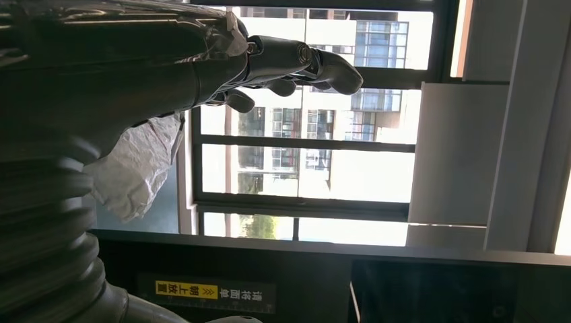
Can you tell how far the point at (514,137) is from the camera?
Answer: The point at (514,137) sits about 156 cm away.
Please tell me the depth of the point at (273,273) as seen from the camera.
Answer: Looks like 38 cm.
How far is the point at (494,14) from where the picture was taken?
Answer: That's 169 cm.
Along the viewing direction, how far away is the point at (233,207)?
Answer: The depth is 211 cm.
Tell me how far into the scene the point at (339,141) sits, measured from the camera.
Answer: Close to 203 cm.
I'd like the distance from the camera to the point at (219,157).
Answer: The camera is 215 cm from the point at (219,157).
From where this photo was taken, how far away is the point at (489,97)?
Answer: 173 cm, roughly.
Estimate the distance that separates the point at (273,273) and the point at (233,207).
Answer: Around 177 cm.
